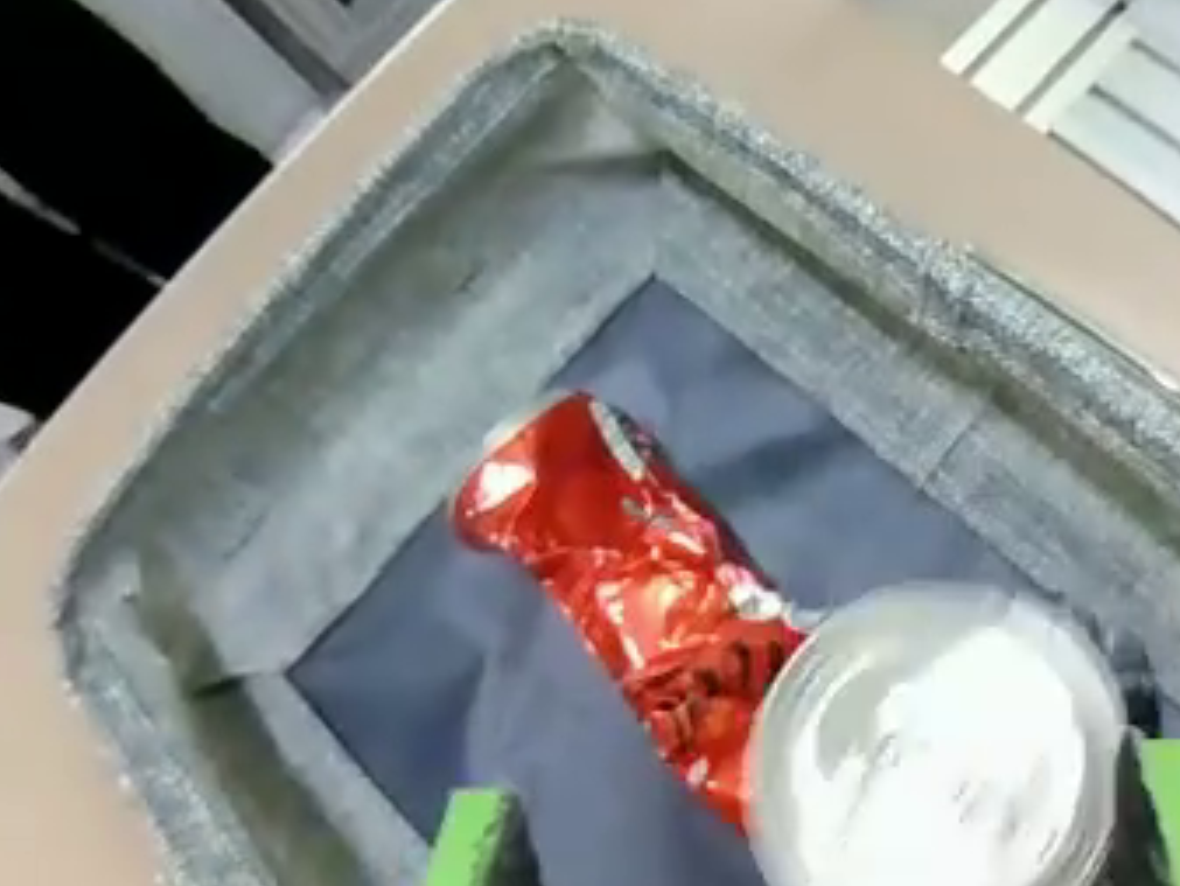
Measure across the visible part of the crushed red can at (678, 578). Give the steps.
Actual size ≈ 4.4 cm
Opposite edges: (596, 653), (728, 533)
Size in the image = √((728 − 596)² + (653 − 533)²) = 178 px
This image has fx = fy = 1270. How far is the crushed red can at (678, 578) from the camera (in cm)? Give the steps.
Depth = focal length × actual size / size in the image = 1270 × 4.4 / 178 = 31.4 cm
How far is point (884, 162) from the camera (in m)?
0.358
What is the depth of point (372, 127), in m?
0.434
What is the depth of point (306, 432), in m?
0.363
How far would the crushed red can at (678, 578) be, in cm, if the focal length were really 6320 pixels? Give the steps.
Depth = focal length × actual size / size in the image = 6320 × 4.4 / 178 = 156.2 cm
